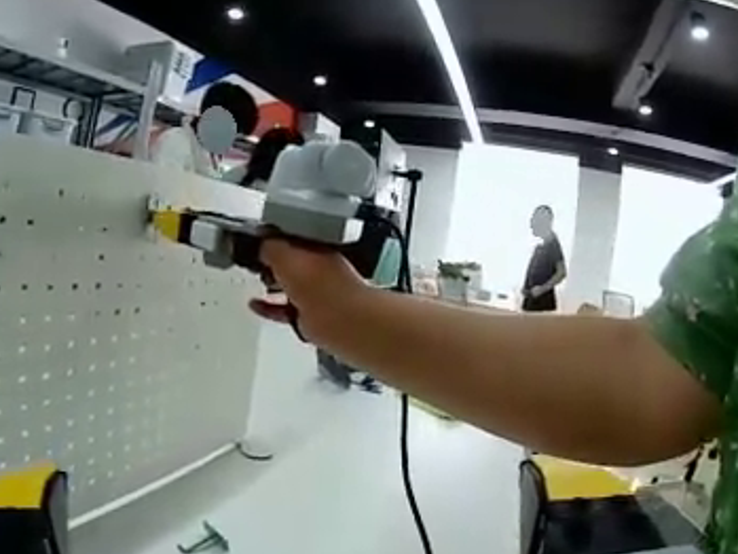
The surface at (426, 17) appears at a camera distance of 2.58 m.
The surface at (153, 218) appears at a camera distance of 0.38 m.
The surface at (24, 81) appears at a camera distance of 1.95 m.
